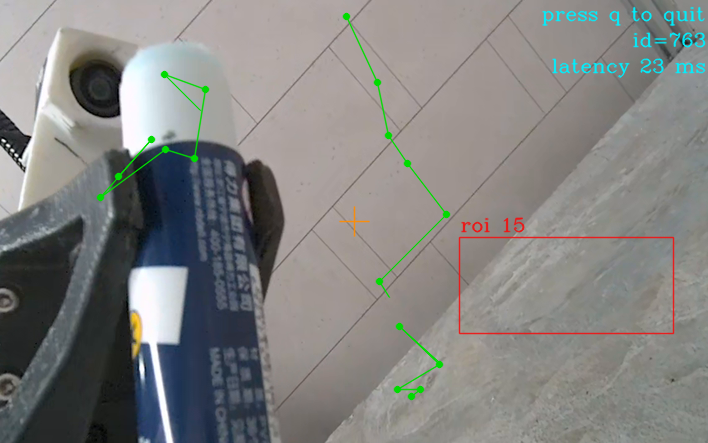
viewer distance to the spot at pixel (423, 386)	24 inches
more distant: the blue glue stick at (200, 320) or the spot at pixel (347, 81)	the spot at pixel (347, 81)
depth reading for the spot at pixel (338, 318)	28 inches
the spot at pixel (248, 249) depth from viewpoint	4 inches
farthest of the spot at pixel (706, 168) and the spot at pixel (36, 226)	the spot at pixel (706, 168)
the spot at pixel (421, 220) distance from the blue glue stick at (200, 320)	26 inches
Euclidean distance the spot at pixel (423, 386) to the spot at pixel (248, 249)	21 inches
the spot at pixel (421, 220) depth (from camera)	29 inches
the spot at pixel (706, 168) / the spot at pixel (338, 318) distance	16 inches
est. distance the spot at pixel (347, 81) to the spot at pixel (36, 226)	24 inches
